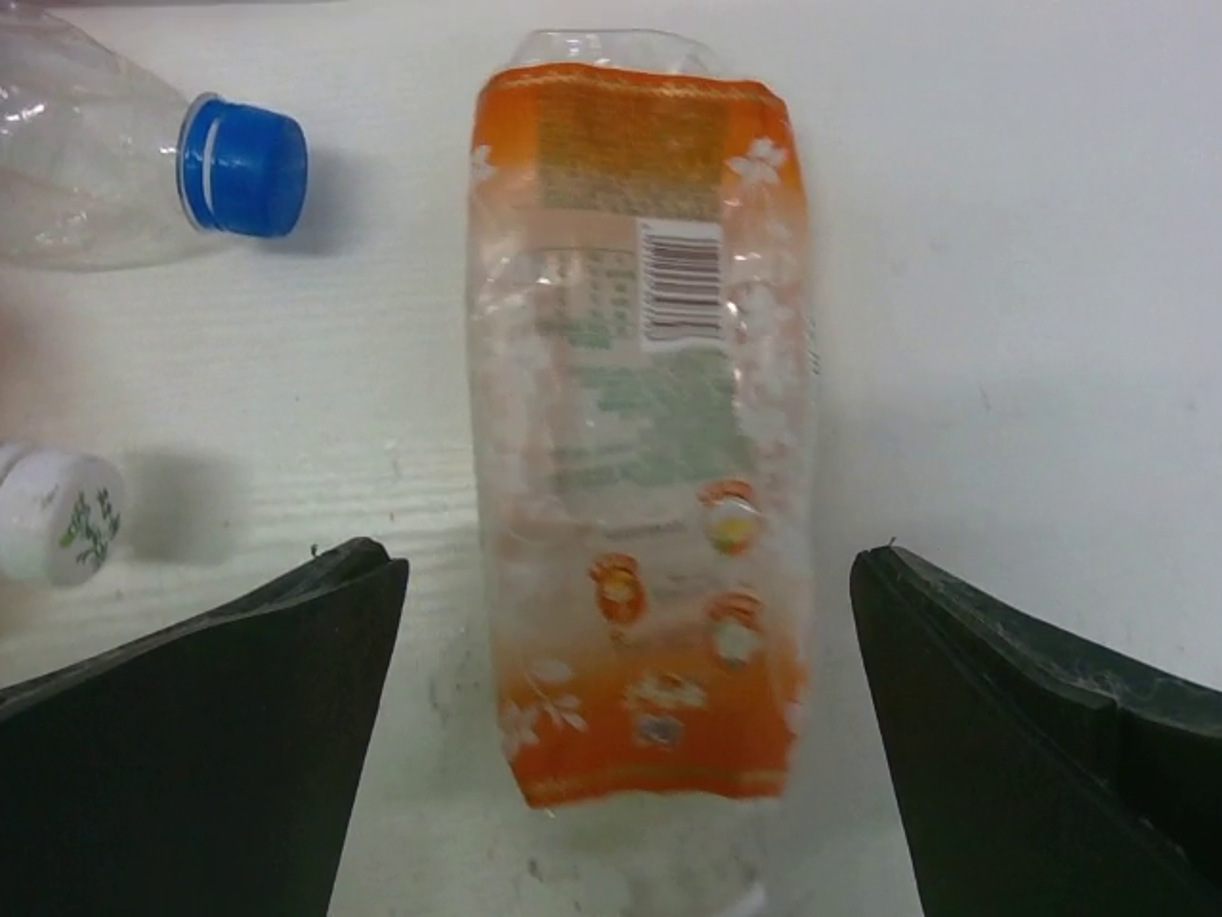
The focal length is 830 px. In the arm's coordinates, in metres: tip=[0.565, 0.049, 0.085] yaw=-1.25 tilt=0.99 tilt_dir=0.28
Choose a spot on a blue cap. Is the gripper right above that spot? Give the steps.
Blue cap: pixel (245, 153)
Spot straight below the gripper: (621, 558)
Offset right in the image ≈ -0.085 m
Offset up in the image ≈ 0.092 m
Image right, in the arm's axes = (cos(yaw), sin(yaw)) = (cos(-1.25), sin(-1.25)) = (0.315, -0.949)
Image up, in the arm's axes = (-sin(yaw), cos(yaw)) = (0.949, 0.315)
Move = offset right · image right + offset up · image up = -0.085 · (0.315, -0.949) + 0.092 · (0.949, 0.315) = (0.061, 0.110) m
New position = tip + move = (0.565, 0.049) + (0.061, 0.110) = (0.626, 0.159) m
Length of the move = √(0.061² + 0.110²) = 0.126 m
Lined up (within 0.02 m)? 0.126 ≥ 0.02, so no
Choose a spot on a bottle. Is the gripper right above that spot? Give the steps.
Bottle: pixel (25, 153)
Spot straight below the gripper: (621, 558)
Offset right in the image ≈ -0.135 m
Offset up in the image ≈ 0.091 m
Image right, in the arm's axes = (cos(yaw), sin(yaw)) = (cos(-1.25), sin(-1.25)) = (0.315, -0.949)
Image up, in the arm's axes = (-sin(yaw), cos(yaw)) = (0.949, 0.315)
Move = offset right · image right + offset up · image up = -0.135 · (0.315, -0.949) + 0.091 · (0.949, 0.315) = (0.044, 0.157) m
New position = tip + move = (0.565, 0.049) + (0.044, 0.157) = (0.609, 0.206) m
Length of the move = √(0.044² + 0.157²) = 0.163 m
Lined up (within 0.02 m)? 0.163 ≥ 0.02, so no
